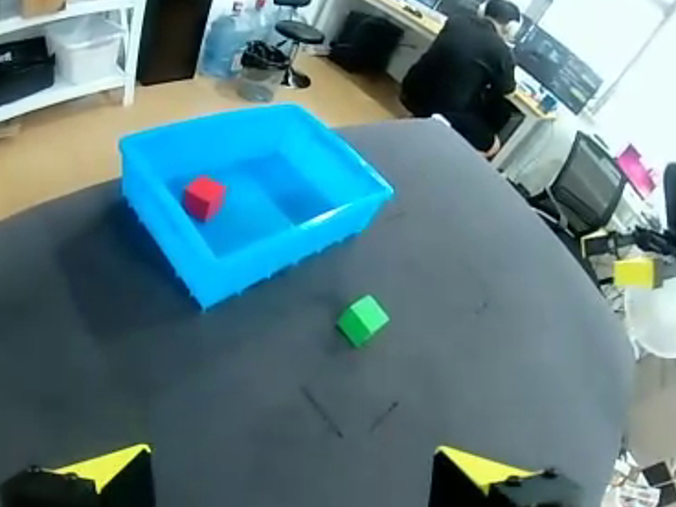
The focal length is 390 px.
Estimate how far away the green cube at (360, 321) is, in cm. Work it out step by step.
Physical size ≈ 4.3 cm
Opposite edges: (342, 337), (379, 306)
Apparent size = √((379 - 342)² + (337 - 306)²) = 48 px
Depth = focal length · physical size / apparent size = 390 · 4.3 / 48 = 34.9 cm
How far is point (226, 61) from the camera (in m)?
1.79
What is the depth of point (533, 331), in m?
0.46
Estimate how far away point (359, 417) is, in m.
0.31
